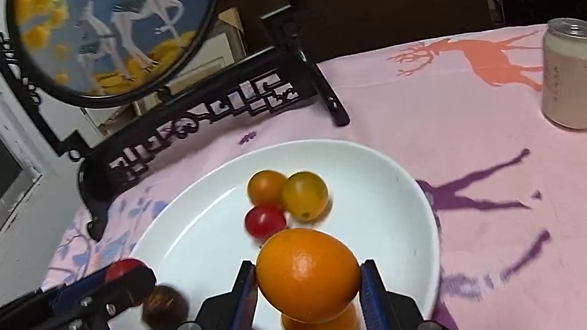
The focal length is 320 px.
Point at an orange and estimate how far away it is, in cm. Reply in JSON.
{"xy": [308, 272], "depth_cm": 10.8}
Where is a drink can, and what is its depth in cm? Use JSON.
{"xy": [569, 98], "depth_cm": 20.1}
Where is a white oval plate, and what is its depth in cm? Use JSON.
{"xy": [194, 247], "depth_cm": 28.0}
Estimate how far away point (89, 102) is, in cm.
33.6
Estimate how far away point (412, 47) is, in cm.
42.6
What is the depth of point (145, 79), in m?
0.35
